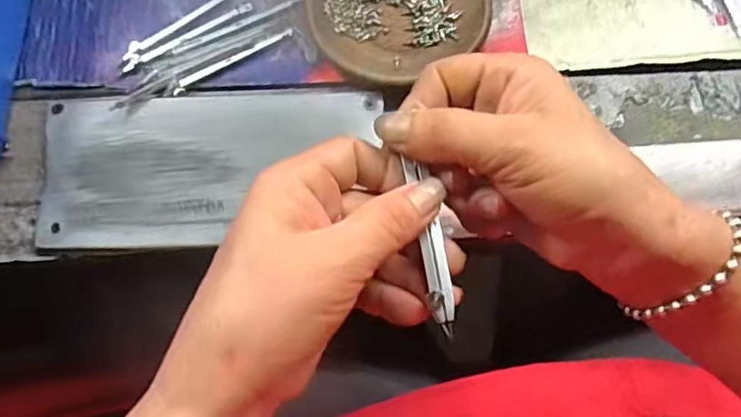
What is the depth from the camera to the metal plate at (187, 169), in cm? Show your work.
Edges: (44, 158), (377, 143)
Real span parallel to the image plane: about 19.8 cm
Apparent span = sqrt((377 - 44)^2 + (158 - 143)^2) = 333 px
Focal length: about 580 px
Depth = focal length * real span / apparent span = 580 * 19.8 / 333 = 34.5 cm
